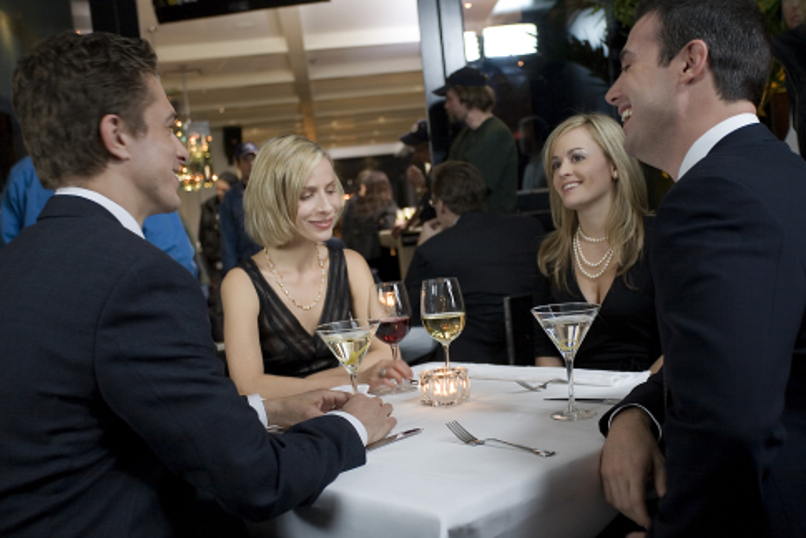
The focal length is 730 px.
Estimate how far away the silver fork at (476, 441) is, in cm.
122.7
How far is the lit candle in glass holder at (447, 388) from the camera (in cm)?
151.8
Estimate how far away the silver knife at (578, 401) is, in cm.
145.3
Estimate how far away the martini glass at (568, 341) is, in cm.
141.1
